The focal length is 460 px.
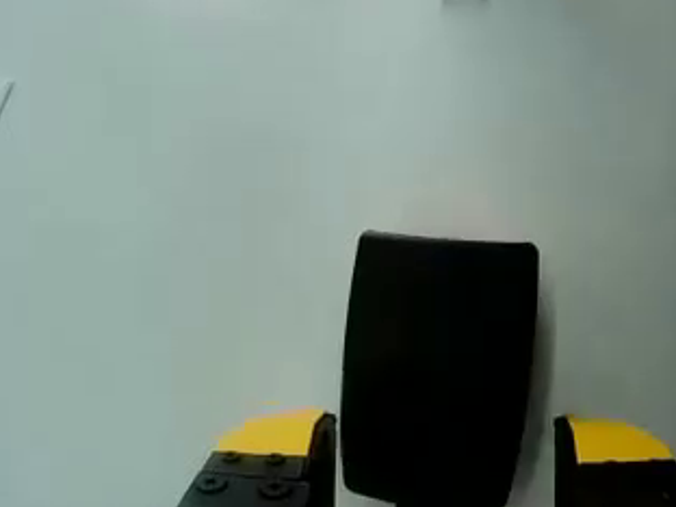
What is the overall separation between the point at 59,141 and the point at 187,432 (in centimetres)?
17.5

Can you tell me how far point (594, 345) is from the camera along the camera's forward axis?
0.125 metres

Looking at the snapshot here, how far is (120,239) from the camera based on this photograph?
188 millimetres

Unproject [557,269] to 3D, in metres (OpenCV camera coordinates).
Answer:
(0.070, 0.007, 0.135)

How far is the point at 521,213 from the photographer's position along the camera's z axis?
0.471 ft

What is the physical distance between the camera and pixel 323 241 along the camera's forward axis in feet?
0.527

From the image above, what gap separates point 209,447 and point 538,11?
0.219m

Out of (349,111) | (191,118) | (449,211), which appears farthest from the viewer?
(191,118)

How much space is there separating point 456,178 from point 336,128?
51 mm

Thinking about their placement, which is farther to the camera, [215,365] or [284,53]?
[284,53]

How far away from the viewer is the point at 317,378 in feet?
0.484

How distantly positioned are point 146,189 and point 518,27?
177 mm

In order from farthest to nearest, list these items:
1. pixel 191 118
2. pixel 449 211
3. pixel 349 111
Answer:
pixel 191 118 → pixel 349 111 → pixel 449 211

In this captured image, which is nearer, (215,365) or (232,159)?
(215,365)

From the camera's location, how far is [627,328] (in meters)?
0.123

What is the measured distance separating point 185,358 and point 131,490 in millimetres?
64

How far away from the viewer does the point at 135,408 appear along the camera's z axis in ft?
0.538

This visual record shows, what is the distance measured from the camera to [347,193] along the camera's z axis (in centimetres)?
16.3

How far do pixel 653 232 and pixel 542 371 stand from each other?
0.061 meters

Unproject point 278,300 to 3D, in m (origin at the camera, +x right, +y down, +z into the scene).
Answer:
(-0.021, 0.016, 0.159)

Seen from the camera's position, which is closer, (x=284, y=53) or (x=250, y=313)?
(x=250, y=313)

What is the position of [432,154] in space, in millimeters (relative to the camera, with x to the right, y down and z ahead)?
(33, -35, 158)

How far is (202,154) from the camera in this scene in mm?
188
